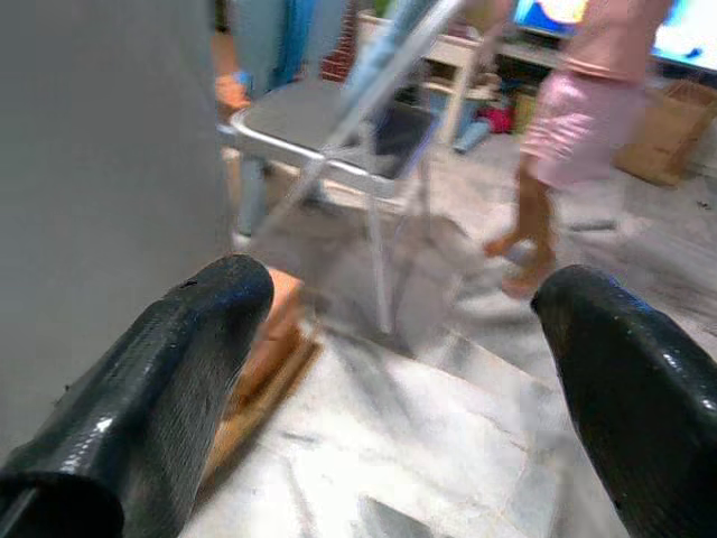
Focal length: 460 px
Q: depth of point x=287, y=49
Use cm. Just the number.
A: 103.2
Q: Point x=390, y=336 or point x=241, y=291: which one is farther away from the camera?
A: point x=390, y=336
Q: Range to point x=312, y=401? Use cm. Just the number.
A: 93.1
